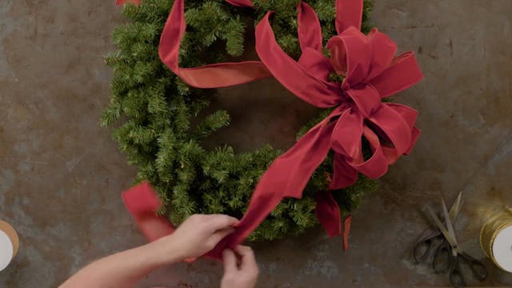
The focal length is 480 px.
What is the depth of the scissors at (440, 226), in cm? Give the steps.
Opposite edges: (442, 198), (441, 271)
Real size across the view ≈ 22.3 cm
Apparent size = √((442 - 441)² + (271 - 198)²) = 73 px
Depth = focal length × real size / apparent size = 480 × 22.3 / 73 = 146.6 cm
